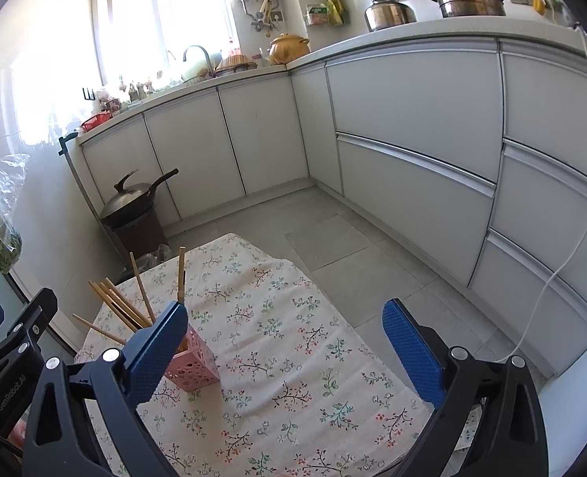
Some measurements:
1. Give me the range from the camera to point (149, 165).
106.1 centimeters
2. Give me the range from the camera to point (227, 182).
129.0 centimeters
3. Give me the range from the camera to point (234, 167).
126.1 centimeters
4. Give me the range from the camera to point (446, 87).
39.9 centimeters
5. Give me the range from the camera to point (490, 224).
43.7 centimeters
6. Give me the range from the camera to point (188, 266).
59.2 centimeters
